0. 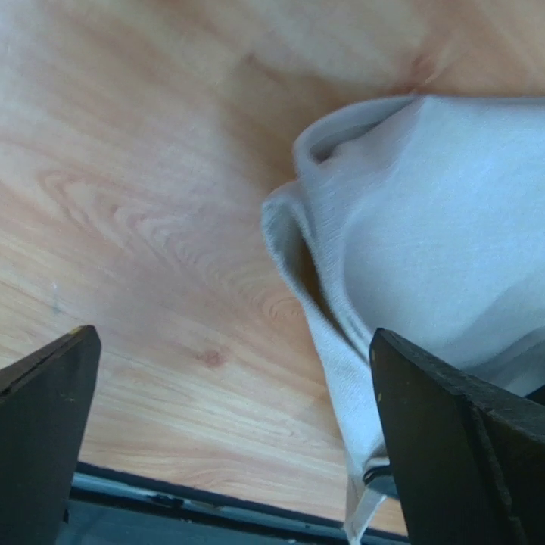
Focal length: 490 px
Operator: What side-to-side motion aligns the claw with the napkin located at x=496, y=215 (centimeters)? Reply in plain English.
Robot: My estimate is 13.1 centimeters right.
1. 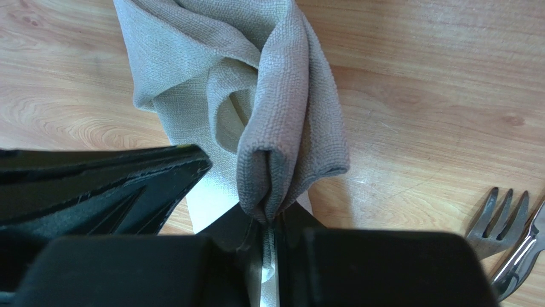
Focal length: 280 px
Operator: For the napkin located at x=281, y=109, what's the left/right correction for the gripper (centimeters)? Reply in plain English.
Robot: Close to 0.4 centimeters right.
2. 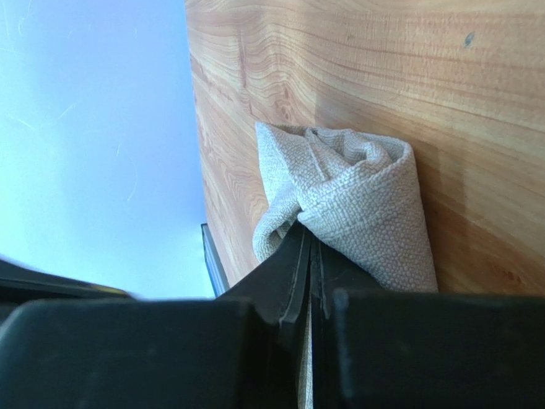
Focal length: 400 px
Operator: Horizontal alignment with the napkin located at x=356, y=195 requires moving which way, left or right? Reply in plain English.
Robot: Right, I think.
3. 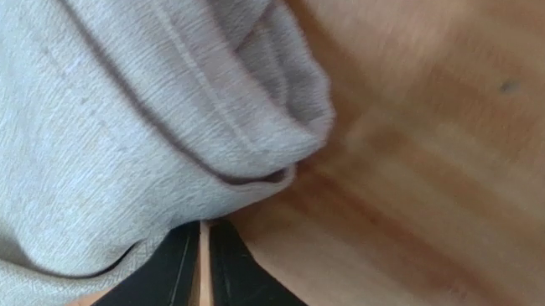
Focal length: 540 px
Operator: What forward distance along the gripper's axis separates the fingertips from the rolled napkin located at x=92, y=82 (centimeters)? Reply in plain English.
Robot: About 1.2 centimeters along the axis.
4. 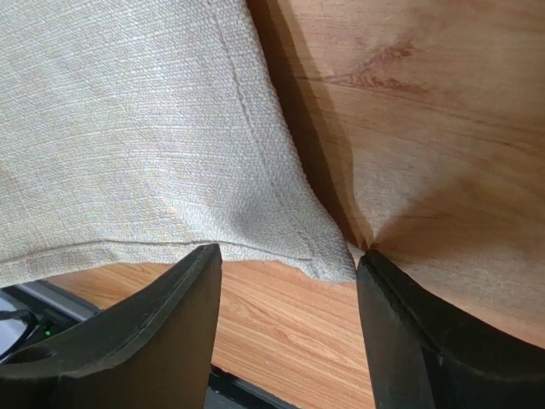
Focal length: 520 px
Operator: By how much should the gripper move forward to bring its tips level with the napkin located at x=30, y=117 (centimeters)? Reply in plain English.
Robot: Still 5.0 centimeters.
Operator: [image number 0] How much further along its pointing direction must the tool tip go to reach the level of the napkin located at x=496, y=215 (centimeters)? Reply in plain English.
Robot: 10.2 centimeters forward.
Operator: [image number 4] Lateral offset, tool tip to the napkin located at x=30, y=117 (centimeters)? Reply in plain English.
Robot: It comes to 8.9 centimeters left.
